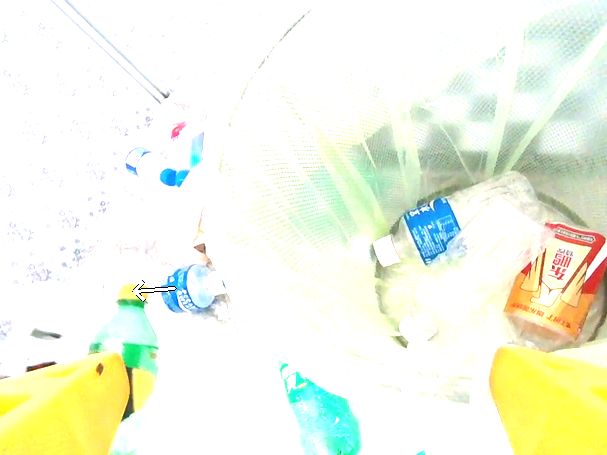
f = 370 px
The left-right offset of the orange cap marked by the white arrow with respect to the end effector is 6.7 inches to the left.
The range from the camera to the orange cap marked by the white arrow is 14.4 inches.
